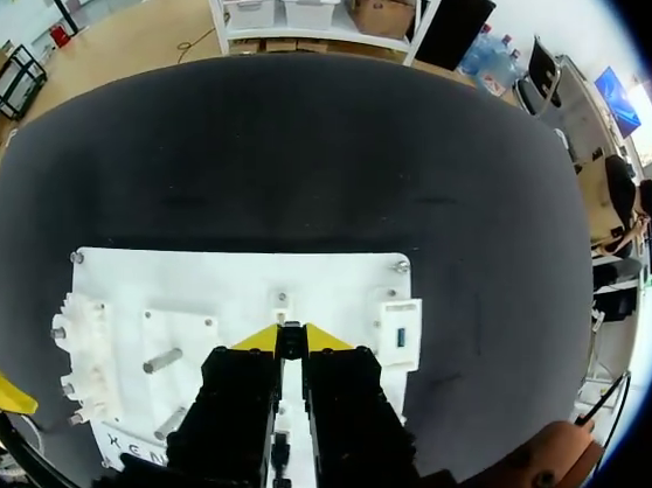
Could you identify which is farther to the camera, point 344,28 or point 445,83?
point 344,28

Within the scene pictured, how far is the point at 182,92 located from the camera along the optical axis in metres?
0.187

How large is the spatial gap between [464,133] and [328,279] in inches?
8.43

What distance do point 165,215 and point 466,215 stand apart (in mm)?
258

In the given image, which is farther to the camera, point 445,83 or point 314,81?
point 445,83

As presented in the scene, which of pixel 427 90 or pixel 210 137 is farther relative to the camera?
pixel 427 90

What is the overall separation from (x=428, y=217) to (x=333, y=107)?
0.421 ft

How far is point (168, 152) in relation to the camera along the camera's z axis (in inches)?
6.88

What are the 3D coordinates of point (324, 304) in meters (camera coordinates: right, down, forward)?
(-0.001, 0.041, 0.165)

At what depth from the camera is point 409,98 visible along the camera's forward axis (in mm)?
218

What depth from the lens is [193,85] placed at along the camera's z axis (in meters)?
0.190

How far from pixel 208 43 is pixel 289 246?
1.585 m

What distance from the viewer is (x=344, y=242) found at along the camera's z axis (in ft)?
0.589

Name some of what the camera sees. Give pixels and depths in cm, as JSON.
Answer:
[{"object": "board", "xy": [212, 283], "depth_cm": 15.8}, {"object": "USB connector", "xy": [290, 337], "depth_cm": 10.0}]

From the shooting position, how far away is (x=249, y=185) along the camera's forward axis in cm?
17.9

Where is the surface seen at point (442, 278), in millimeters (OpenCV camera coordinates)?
(95, 28, 184)

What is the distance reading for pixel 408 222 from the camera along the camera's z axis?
0.622 ft

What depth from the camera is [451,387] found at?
169 millimetres
